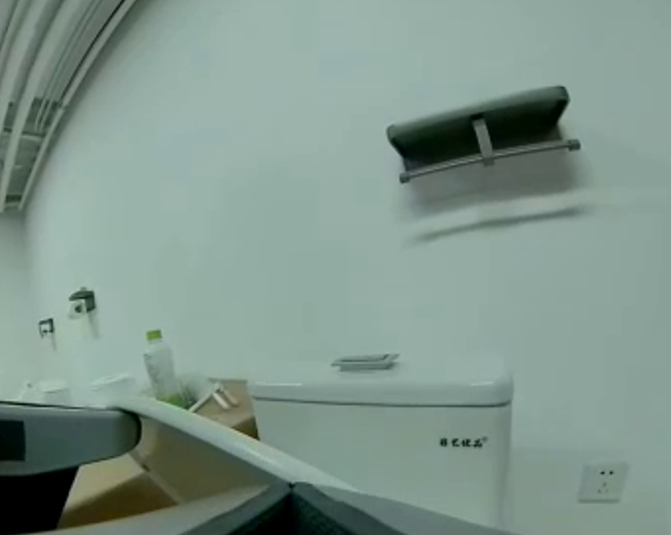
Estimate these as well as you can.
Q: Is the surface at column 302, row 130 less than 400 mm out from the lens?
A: no
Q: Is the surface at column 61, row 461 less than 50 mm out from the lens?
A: no
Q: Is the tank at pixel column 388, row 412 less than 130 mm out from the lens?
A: no
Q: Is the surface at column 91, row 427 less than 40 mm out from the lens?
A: no
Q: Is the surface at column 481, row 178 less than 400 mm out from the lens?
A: no
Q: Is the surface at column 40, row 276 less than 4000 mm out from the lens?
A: yes
